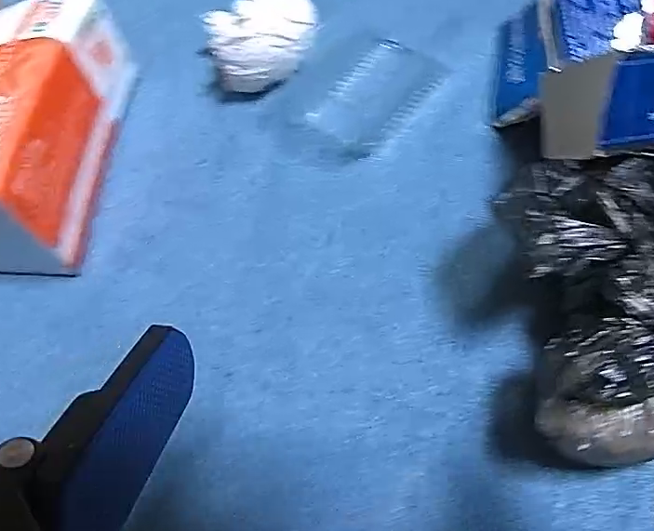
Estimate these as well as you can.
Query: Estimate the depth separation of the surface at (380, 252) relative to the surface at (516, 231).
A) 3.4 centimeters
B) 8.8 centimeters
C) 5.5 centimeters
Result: C) 5.5 centimeters
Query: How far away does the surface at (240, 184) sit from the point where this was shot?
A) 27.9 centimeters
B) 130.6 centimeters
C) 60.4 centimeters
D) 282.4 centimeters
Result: A) 27.9 centimeters
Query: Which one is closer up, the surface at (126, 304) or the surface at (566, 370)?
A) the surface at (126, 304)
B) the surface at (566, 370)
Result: B) the surface at (566, 370)
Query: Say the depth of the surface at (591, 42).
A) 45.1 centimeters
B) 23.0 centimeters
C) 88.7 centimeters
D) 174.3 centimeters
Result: B) 23.0 centimeters
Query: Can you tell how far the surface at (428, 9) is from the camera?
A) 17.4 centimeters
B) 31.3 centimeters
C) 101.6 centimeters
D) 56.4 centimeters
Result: B) 31.3 centimeters
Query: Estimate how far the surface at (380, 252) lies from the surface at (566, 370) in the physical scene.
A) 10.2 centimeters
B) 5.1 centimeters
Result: A) 10.2 centimeters
